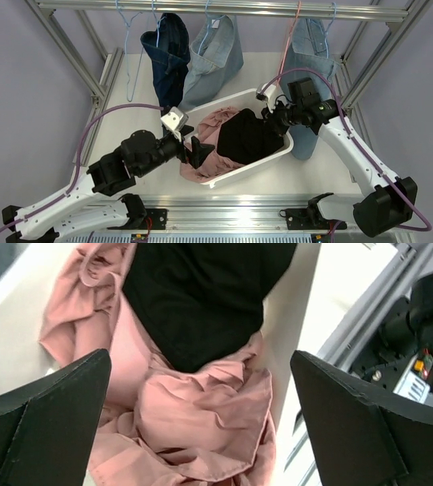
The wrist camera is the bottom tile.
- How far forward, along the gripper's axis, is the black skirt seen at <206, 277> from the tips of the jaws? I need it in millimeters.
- The axial distance from the jaws to the black skirt seen at <206, 277> is 171 mm.
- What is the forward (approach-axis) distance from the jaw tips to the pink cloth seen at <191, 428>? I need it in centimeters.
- The gripper's remaining advance to be level with the pink cloth seen at <191, 428> is 2.7 cm.
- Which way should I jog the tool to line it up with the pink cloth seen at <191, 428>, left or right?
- To line up with the pink cloth seen at <191, 428>, the gripper must shift left.
